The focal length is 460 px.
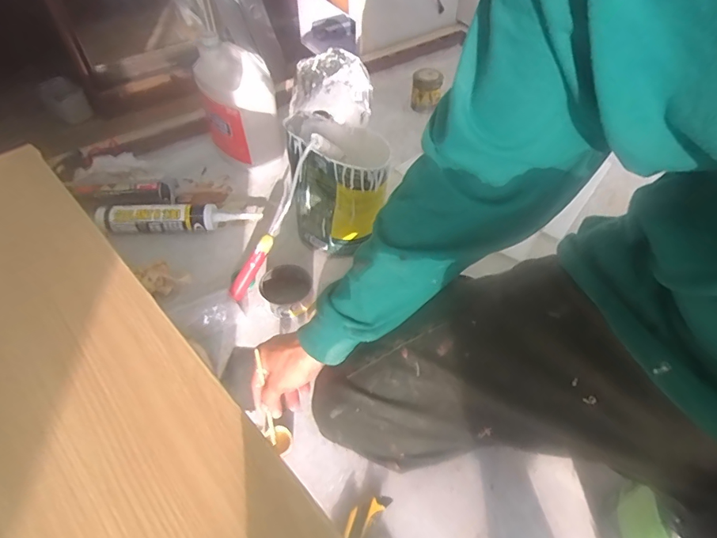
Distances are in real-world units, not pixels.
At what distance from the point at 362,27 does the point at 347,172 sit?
736 mm

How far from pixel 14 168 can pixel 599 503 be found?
2.467 ft

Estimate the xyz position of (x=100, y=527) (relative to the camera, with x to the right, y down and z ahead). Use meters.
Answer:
(-0.136, 0.136, 0.242)

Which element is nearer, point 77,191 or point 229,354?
point 229,354

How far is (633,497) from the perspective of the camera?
521mm

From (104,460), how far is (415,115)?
1099 mm

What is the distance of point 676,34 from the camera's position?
0.734 ft

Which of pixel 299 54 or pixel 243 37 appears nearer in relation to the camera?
pixel 243 37

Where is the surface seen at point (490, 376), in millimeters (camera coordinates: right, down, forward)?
(126, 103, 440)

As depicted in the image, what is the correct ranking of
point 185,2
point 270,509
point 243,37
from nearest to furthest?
point 270,509 < point 243,37 < point 185,2

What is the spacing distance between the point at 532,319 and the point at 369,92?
45.7 centimetres

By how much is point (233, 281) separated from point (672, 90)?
662 mm

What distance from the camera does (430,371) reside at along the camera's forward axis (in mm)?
482

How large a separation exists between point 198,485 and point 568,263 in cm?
35.1

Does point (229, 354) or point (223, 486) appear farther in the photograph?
point (229, 354)

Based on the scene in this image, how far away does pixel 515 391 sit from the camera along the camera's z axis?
422 mm

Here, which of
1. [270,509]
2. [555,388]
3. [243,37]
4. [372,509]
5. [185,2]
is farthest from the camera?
[185,2]

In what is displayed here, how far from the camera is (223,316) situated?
0.734 m

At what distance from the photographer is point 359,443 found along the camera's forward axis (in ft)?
1.860

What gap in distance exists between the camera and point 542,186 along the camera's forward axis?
1.291 feet

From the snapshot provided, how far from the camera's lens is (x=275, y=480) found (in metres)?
0.265

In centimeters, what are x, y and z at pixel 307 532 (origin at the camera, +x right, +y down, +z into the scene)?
(-2.8, 14.2, 24.8)

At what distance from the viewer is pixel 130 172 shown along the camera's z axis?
0.959 m
